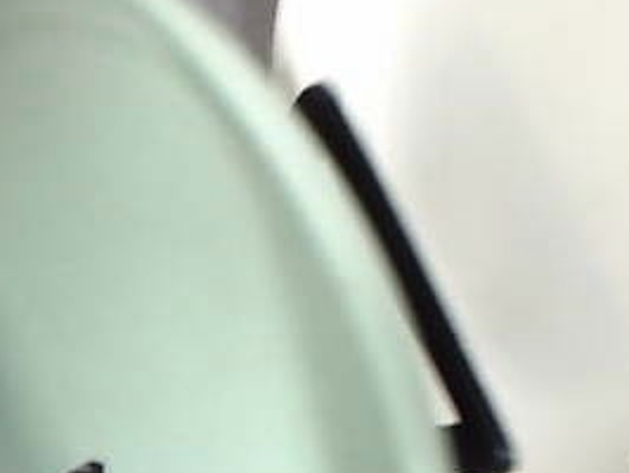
Query: Calculate the distance from pixel column 161, row 74 to pixel column 578, row 310.
[A] 1 cm
[B] 14 cm
[C] 3 cm
[D] 7 cm
Result: B
Query: What's the z-distance of pixel column 578, row 310 from the camera?
[A] 27 cm
[B] 15 cm
[C] 8 cm
Result: A
Query: Tell me how far into the scene pixel column 83, row 339 sits, measured from the camera.
[A] 7 cm
[B] 4 cm
[C] 12 cm
[D] 22 cm
Result: D
Query: Say whether pixel column 161, row 74 sits closer to the lens than pixel column 559, row 320 does.
[A] No
[B] Yes
Result: B
Query: From where the camera stands, is pixel column 618, row 93 or pixel column 114, row 249 closer?
[A] pixel column 618, row 93
[B] pixel column 114, row 249
Result: B
Query: Find the distance between pixel column 310, row 185 and the camera.
[A] 16 cm
[B] 50 cm
[C] 9 cm
[D] 28 cm
Result: A
Query: How far is pixel column 310, row 185 from pixel column 559, row 320?
[A] 23 cm
[B] 9 cm
[C] 14 cm
[D] 6 cm
Result: C
Query: Quick check: how far is pixel column 618, row 93 from pixel column 83, row 339?
[A] 26 cm
[B] 14 cm
Result: B
